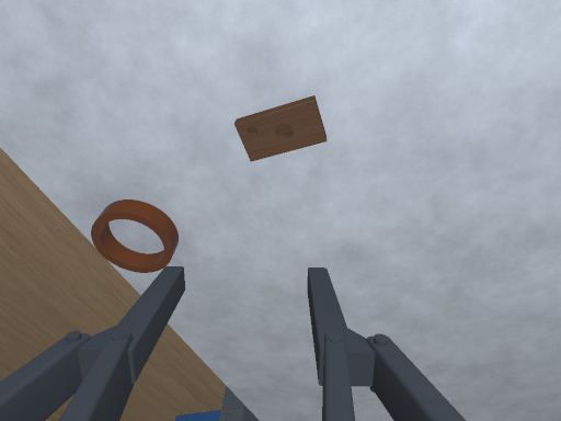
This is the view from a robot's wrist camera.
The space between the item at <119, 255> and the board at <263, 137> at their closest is 13.4 centimeters.
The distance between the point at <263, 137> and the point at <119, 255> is 24.7 centimeters.
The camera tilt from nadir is 37°.
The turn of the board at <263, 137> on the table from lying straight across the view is 19°.
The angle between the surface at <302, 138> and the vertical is 90°.
